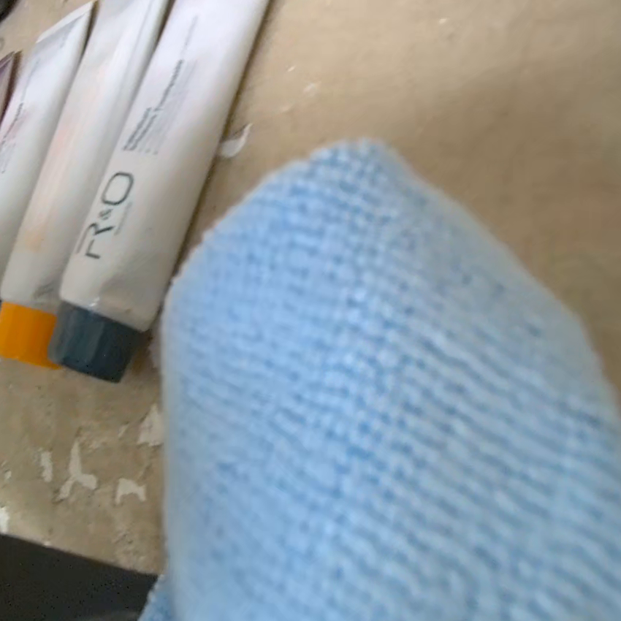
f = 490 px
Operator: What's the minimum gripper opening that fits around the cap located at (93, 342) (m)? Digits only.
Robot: 0.026
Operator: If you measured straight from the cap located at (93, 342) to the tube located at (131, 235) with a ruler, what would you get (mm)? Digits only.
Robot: 34
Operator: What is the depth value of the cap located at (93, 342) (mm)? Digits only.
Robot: 159
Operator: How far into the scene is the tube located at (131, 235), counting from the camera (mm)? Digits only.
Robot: 158
